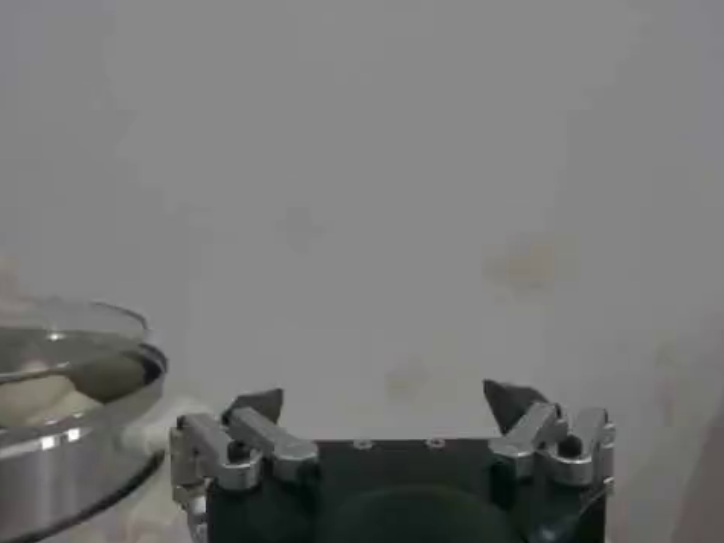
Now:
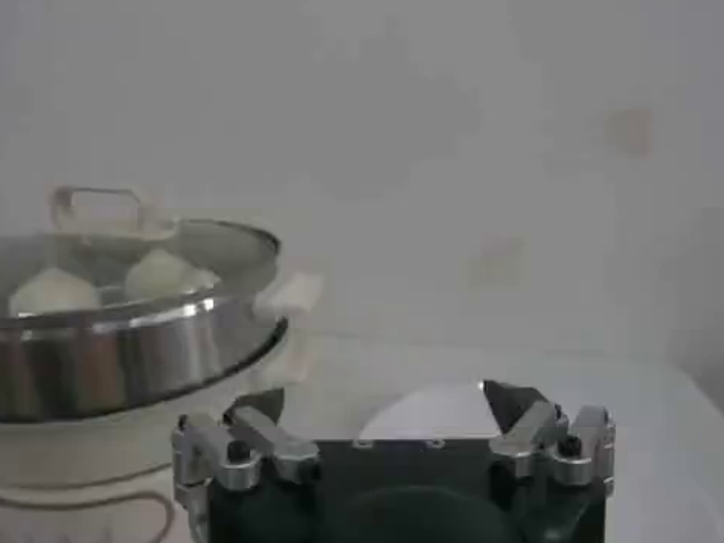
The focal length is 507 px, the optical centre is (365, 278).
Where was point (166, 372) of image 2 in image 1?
[6, 520]
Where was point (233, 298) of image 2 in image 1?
[104, 427]
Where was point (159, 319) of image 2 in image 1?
[4, 455]
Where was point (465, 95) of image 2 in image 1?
[378, 222]
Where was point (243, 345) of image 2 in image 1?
[109, 482]
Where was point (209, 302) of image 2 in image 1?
[74, 433]
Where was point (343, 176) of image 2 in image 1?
[255, 290]
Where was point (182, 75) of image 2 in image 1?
[98, 180]
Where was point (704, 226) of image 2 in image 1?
[596, 356]
